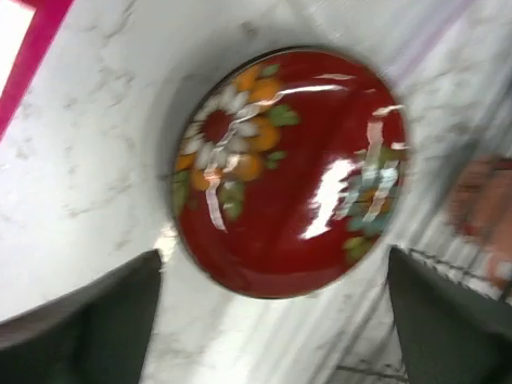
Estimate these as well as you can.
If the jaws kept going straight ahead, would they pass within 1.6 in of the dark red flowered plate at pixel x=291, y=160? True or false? false
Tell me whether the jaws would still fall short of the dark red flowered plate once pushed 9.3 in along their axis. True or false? false
